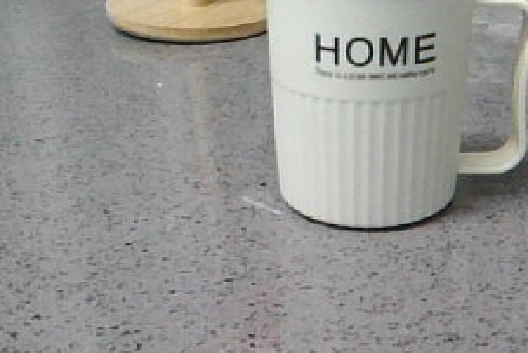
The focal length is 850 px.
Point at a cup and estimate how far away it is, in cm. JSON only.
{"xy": [369, 21], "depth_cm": 29.8}
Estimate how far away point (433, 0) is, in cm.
30.1
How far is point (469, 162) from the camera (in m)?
0.365
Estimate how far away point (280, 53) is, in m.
0.324
